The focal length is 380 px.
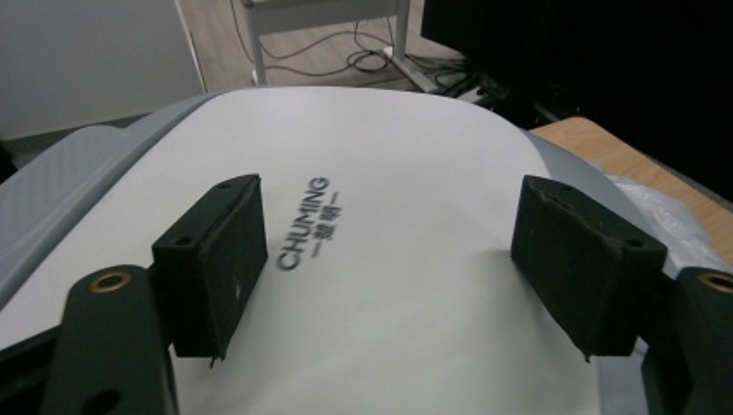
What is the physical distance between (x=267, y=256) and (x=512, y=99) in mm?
1650

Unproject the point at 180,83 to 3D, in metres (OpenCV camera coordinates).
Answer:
(-0.750, -0.500, 1.505)

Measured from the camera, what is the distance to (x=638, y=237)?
68 millimetres

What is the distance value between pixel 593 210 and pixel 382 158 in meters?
0.069

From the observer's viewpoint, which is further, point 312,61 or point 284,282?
point 312,61

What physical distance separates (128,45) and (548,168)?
5.308 ft

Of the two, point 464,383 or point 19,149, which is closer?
point 464,383

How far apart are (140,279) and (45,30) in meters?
1.637

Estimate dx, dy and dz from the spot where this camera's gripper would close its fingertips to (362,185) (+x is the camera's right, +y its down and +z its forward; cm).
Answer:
(-0.6, -0.2, 0.8)

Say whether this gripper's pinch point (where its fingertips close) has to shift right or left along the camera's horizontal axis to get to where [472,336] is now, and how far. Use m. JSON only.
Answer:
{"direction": "right", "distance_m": 0.018}

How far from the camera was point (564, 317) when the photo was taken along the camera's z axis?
0.078 m

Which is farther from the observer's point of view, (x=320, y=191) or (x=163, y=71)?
(x=163, y=71)

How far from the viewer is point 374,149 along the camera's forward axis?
0.446 ft

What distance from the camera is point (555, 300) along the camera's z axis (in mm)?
81

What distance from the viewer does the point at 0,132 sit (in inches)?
53.53

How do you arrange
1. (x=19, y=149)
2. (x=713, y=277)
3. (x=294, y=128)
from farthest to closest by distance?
1. (x=19, y=149)
2. (x=294, y=128)
3. (x=713, y=277)

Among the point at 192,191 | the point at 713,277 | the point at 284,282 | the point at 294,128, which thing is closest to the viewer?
the point at 713,277

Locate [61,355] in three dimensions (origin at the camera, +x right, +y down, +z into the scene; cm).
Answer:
(-3.9, 1.9, 4.8)

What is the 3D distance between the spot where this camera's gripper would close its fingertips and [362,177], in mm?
15

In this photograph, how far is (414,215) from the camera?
0.342 ft

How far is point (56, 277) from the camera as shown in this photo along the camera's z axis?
91mm

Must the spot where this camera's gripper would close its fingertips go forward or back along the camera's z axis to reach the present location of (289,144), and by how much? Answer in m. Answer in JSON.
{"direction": "forward", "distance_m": 0.029}

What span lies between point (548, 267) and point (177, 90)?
1720 mm

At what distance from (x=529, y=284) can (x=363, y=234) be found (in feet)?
0.139

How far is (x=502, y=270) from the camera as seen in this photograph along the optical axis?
92 millimetres

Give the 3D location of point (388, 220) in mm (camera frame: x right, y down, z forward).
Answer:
(6, 3, 101)

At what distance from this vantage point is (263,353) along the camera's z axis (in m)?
0.076
